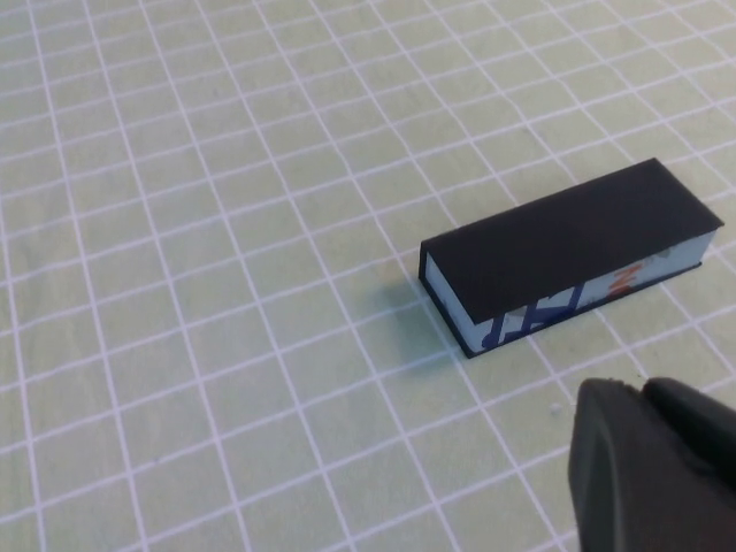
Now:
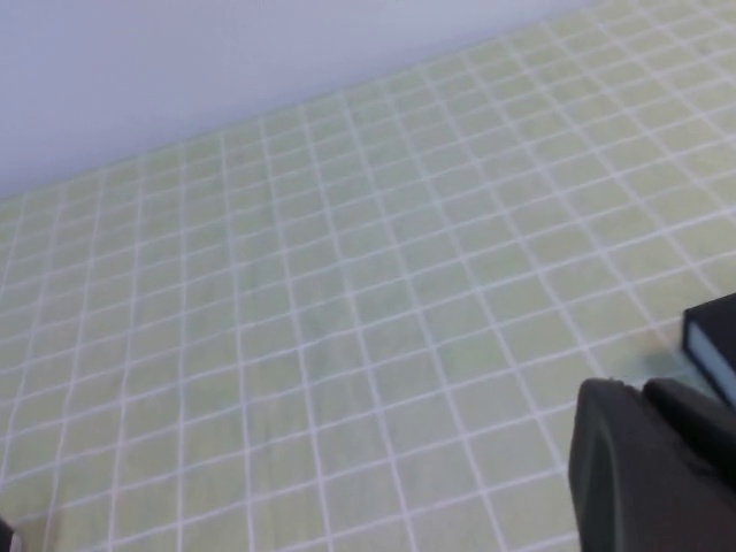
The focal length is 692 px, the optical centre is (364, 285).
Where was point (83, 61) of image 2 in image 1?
out of view
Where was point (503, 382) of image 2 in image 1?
[244, 318]
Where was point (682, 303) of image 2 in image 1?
[422, 232]
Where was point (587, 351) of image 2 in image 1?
[331, 283]
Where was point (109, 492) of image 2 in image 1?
out of view
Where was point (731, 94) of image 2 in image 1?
[484, 17]
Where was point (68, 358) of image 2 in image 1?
out of view
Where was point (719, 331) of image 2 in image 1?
[451, 265]
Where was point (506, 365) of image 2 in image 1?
[250, 299]
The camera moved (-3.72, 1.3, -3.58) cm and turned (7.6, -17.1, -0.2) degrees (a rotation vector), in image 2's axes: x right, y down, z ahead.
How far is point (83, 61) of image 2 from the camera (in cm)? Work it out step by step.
Same point in image 1: out of view, so can't triangulate
Depth by eye ≈ 73.7 cm
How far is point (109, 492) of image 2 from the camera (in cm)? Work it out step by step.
Same point in image 1: out of view, so can't triangulate
Depth by eye ≈ 48.7 cm
